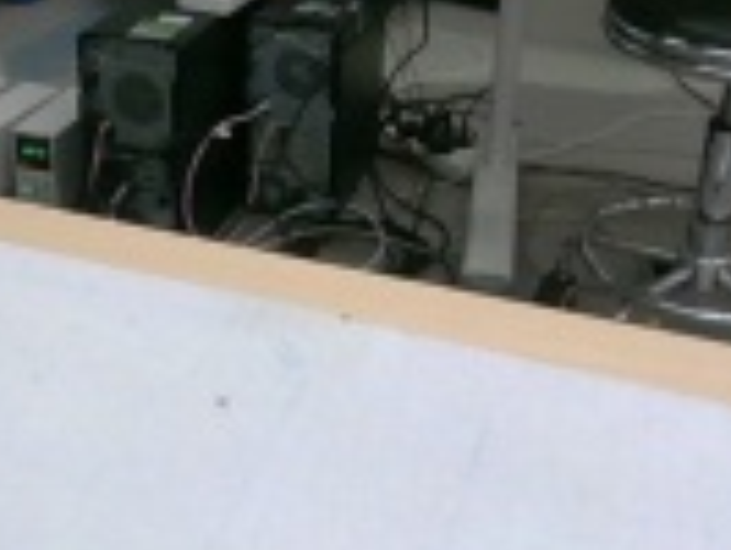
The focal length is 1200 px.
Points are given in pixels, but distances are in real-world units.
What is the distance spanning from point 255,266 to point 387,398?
0.115 metres

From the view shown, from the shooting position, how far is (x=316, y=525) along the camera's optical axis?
417mm

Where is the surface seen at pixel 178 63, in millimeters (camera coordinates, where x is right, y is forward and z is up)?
(-272, 1700, 306)

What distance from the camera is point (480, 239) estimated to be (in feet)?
5.997

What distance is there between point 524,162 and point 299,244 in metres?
0.524

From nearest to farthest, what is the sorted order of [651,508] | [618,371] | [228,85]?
[651,508], [618,371], [228,85]

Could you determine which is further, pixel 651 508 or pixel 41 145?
pixel 41 145

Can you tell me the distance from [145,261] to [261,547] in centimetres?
19.8

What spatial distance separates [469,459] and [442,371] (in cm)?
5.5

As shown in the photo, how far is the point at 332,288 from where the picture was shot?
553 mm

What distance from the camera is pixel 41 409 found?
458 millimetres

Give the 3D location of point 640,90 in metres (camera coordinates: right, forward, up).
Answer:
(0.546, 2.574, 0.383)

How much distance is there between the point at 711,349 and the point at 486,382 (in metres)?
0.099

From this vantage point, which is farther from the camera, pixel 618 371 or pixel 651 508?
pixel 618 371

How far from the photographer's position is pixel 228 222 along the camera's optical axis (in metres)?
1.916

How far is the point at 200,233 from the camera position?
6.138 ft

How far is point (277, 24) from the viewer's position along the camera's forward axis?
1845mm

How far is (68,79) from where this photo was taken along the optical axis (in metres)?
2.523

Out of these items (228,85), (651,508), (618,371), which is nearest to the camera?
(651,508)

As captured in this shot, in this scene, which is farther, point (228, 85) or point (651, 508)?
point (228, 85)

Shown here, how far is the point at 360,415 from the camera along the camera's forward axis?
47.1cm

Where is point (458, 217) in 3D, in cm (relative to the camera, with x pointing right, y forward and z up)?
(14.4, 204.8, 9.9)

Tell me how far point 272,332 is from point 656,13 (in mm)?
1059
